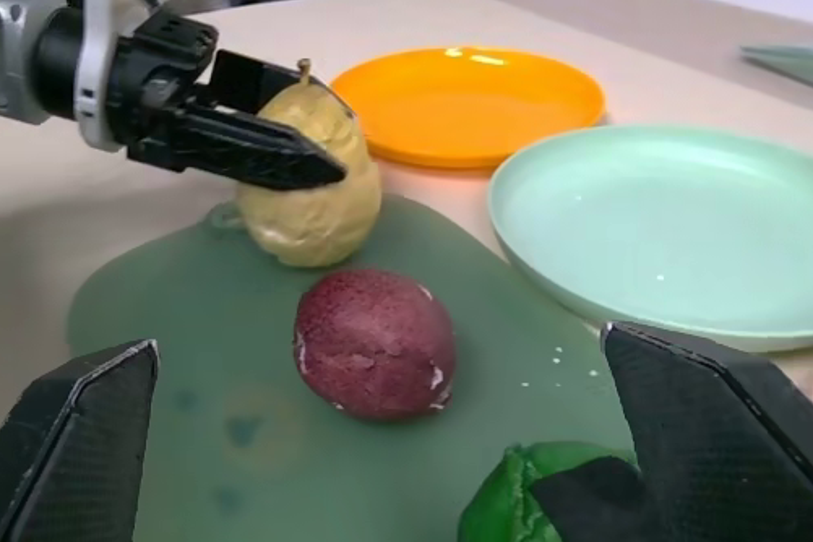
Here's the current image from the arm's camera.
Query: Compute the norm of the vector from the red ball at pixel (x=375, y=346) to the yellow pear at pixel (x=314, y=227). Report lengths in cm.
Result: 9.6
Query: the red ball at pixel (x=375, y=346) how wide
Report lengths in cm.
Result: 5.8
Query: How do the yellow pear at pixel (x=314, y=227) and the red ball at pixel (x=375, y=346) compare, which is closer to the camera?
Result: red ball
